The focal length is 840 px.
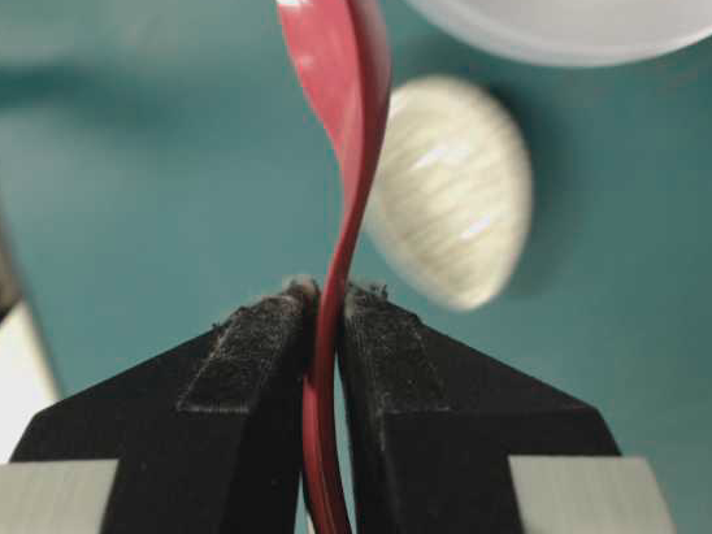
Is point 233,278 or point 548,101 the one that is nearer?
point 548,101

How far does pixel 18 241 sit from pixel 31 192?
0.028 m

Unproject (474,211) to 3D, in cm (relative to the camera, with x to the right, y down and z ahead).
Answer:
(4.6, -2.1, 32.5)

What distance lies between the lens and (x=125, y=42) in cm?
37.2

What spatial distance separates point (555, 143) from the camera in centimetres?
32.7

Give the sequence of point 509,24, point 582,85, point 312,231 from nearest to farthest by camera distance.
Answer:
1. point 509,24
2. point 582,85
3. point 312,231

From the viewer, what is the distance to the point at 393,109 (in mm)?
314

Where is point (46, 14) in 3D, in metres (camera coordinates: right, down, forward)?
(-0.141, -0.115, 0.381)

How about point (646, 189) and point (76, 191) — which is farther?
point (76, 191)

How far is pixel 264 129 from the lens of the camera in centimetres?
36.3

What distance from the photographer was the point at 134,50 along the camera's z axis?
1.220ft

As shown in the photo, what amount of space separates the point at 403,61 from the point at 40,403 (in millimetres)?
267

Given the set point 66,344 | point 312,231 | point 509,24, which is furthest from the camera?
point 66,344

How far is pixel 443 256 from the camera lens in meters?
0.336

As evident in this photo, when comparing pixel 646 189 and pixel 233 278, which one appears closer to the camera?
pixel 646 189

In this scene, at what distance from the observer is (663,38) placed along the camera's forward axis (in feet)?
0.822

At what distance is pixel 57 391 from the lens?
0.440m

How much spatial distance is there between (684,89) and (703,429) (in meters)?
0.135

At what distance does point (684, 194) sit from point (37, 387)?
332mm

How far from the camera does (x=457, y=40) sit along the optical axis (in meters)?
0.328

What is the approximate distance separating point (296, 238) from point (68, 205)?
119 mm

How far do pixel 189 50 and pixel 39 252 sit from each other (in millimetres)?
133

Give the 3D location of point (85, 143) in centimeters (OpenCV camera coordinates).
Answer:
(-12.7, -5.8, 39.3)
